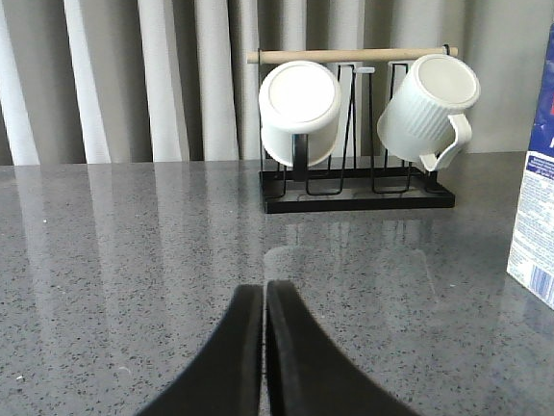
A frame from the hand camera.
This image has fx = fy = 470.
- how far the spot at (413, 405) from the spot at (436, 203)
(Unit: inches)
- 12.9 inches
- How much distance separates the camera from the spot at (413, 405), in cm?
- 27.1 centimeters
